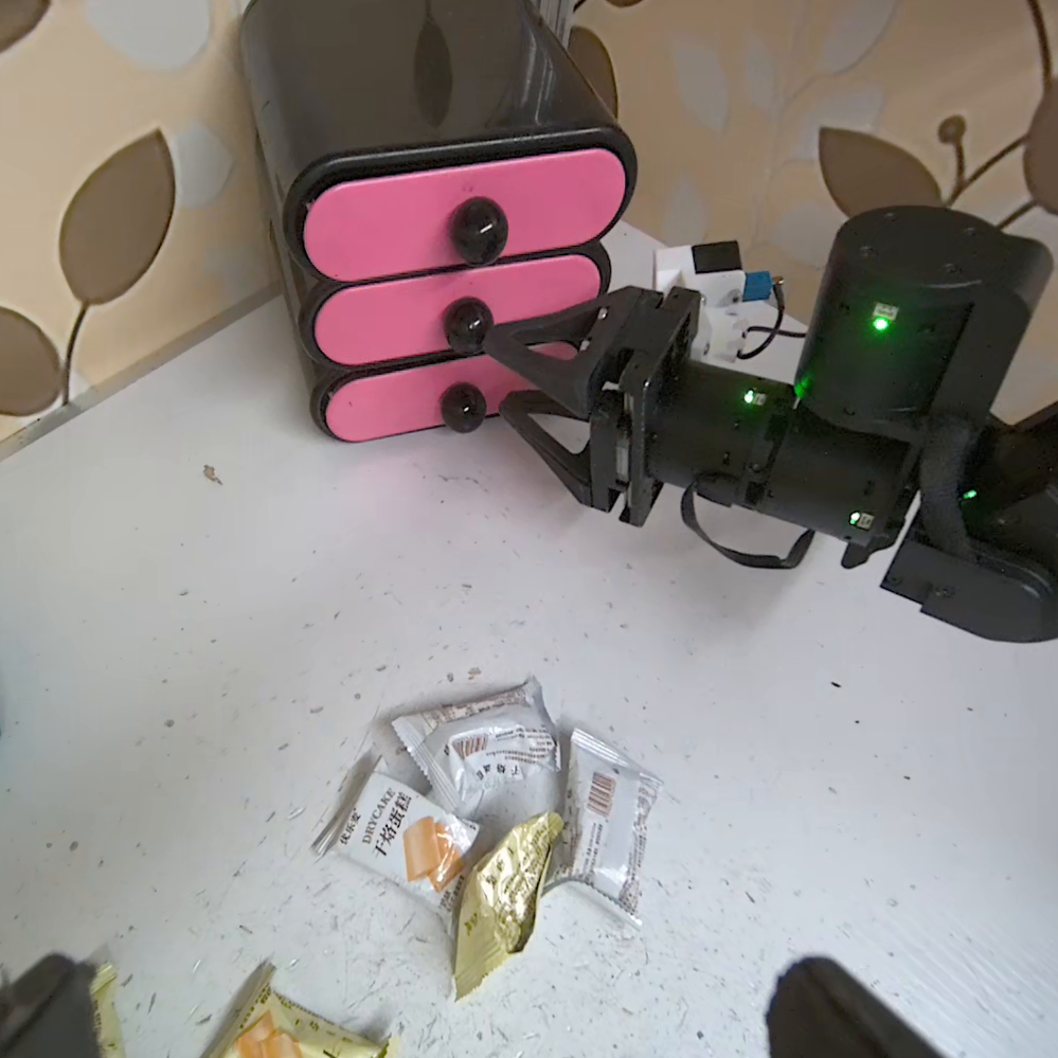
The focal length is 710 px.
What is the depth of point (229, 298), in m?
0.580
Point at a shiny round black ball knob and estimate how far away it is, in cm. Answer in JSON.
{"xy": [474, 225], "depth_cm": 38.1}
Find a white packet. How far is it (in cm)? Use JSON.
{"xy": [608, 798], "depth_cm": 35.9}
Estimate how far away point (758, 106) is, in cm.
58.6
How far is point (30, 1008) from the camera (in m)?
0.083
